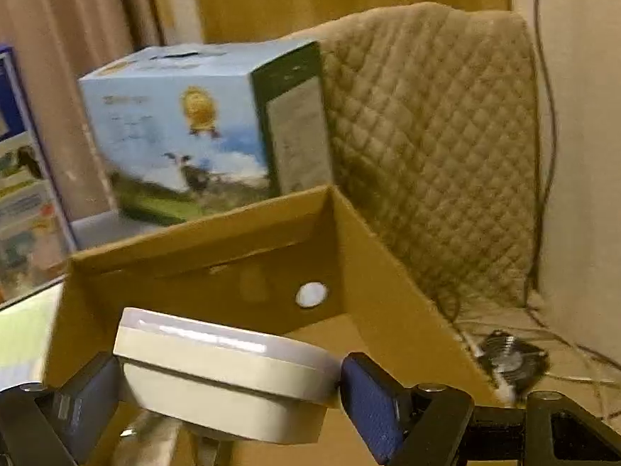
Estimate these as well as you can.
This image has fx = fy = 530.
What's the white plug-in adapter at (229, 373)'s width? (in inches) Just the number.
1.0
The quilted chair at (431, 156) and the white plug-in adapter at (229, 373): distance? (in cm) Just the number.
69.5
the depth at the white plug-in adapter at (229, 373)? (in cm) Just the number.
12.1
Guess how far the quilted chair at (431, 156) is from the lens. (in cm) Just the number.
73.4
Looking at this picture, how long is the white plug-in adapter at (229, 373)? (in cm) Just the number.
5.4
